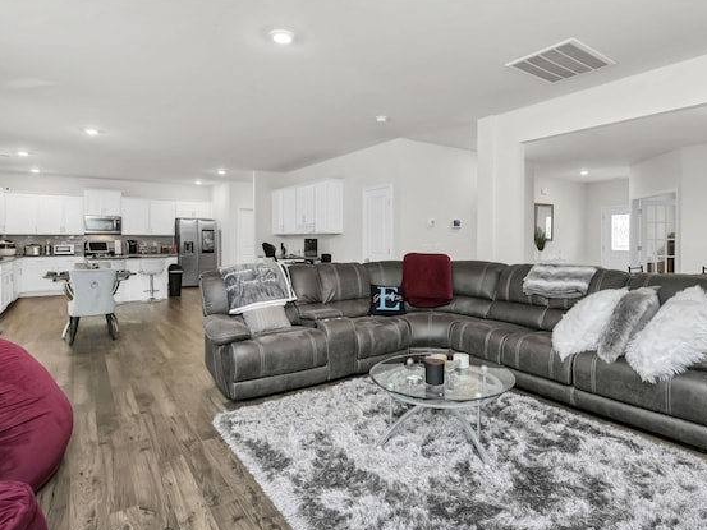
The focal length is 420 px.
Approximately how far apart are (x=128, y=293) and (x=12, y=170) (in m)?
3.84

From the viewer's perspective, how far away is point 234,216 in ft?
35.5

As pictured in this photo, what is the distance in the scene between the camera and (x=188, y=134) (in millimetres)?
6038

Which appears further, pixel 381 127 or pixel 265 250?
pixel 265 250

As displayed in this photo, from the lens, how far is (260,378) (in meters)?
3.26

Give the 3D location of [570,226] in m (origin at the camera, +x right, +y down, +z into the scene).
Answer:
(5.07, -0.89, 9.60)

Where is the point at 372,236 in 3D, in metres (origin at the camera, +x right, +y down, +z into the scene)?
(0.31, -0.45, 6.63)

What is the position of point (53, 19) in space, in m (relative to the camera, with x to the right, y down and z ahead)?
(-2.06, -1.69, 2.94)

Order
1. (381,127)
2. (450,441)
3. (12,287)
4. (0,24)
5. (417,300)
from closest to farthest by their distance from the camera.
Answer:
(450,441)
(0,24)
(417,300)
(381,127)
(12,287)

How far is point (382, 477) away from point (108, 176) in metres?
10.3

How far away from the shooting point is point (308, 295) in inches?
169

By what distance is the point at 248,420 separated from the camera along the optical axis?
2.85 meters

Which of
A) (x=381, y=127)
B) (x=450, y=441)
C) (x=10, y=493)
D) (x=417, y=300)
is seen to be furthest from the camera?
(x=381, y=127)

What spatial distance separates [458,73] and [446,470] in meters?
3.31

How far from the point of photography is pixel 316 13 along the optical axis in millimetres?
2810

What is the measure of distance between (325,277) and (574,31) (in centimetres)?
303

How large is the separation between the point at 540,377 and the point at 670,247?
593 centimetres

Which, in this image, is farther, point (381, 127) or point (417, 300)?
point (381, 127)

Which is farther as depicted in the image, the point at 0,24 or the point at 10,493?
the point at 0,24

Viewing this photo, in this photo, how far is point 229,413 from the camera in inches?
119

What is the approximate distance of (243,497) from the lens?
2.05 meters

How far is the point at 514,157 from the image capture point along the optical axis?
5.05 meters

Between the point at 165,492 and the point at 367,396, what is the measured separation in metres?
1.55
